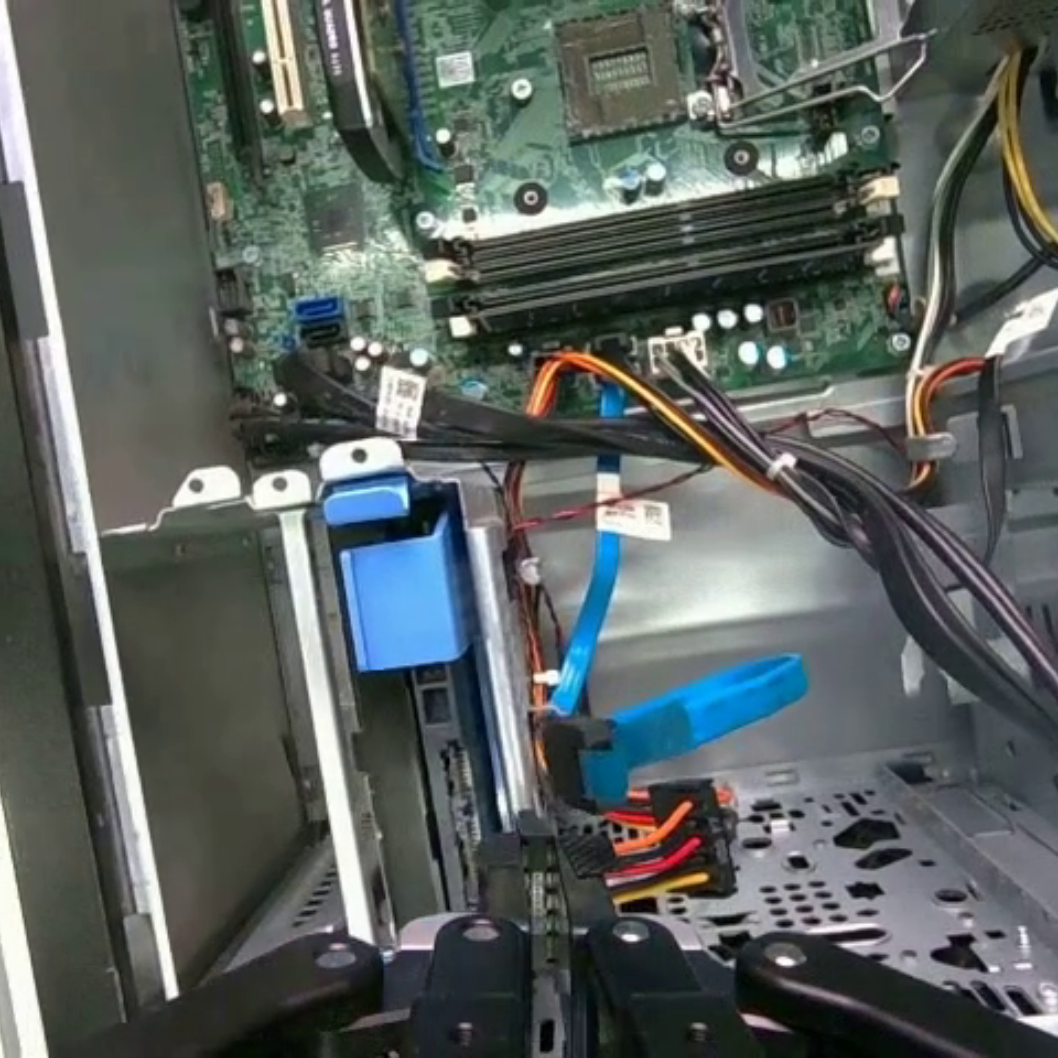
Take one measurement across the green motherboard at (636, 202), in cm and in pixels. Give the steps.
Actual size ≈ 24.6 cm
Endpoints: (206, 202), (893, 202)
Size in the image = 893 − 206 = 687 px
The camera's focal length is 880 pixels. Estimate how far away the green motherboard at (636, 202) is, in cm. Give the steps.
Depth = focal length × actual size ÷ size in the image = 880 × 24.6 ÷ 687 = 31.5 cm
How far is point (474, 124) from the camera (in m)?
0.316
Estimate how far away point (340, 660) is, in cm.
19.2
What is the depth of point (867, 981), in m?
0.102
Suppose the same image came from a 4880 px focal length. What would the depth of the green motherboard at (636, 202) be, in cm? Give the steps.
Depth = focal length × actual size ÷ size in the image = 4880 × 24.6 ÷ 687 = 174.7 cm
